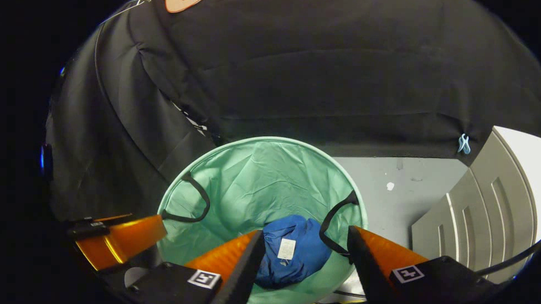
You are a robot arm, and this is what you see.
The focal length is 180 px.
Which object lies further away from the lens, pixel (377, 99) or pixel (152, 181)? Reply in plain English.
The more distant is pixel (152, 181).
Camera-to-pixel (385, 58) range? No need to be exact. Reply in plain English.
Pixel (385, 58) sits about 0.50 metres away.
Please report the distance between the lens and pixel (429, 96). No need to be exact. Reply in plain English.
0.53 metres from the camera.
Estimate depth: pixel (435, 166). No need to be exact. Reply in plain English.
Approximately 0.75 metres.
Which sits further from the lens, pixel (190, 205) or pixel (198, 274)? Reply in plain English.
Pixel (190, 205) sits farther back.
